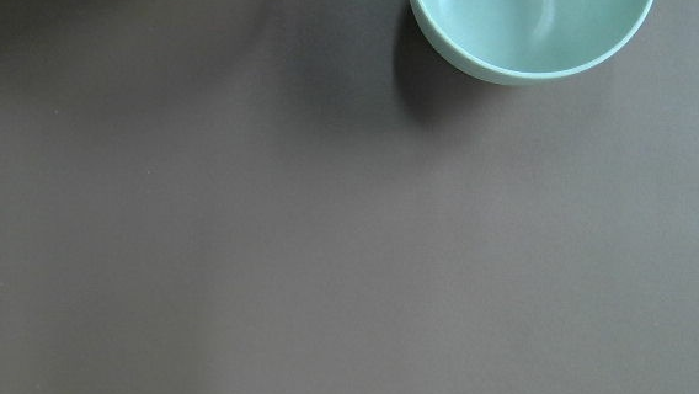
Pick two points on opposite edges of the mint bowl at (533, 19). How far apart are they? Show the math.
Physical size ~ 10.8 cm
Edges: (421, 30), (636, 30)
Apparent size = 636 - 421 = 215 px
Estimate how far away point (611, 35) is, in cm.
30.0
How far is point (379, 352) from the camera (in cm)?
33.9
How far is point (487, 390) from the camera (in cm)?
34.0
